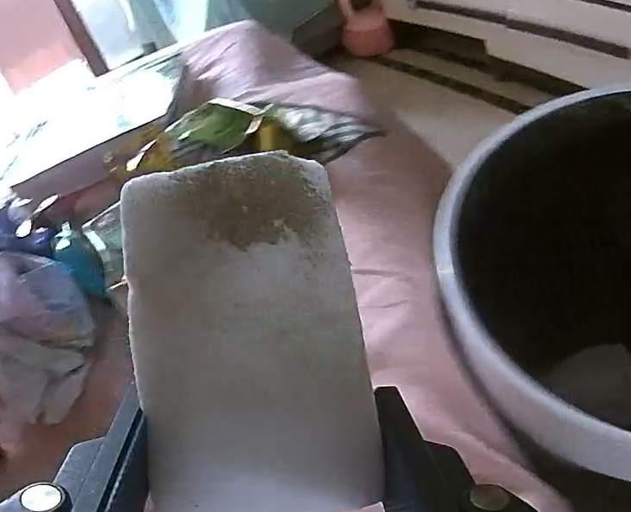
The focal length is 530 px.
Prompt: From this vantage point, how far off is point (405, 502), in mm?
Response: 85mm.

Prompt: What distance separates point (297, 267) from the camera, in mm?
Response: 108mm.

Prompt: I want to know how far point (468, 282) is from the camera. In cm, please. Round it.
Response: 20cm.

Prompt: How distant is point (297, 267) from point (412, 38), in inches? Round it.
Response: 64in.

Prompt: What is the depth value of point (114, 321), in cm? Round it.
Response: 27cm.

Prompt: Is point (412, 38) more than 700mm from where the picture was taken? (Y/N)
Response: Y.

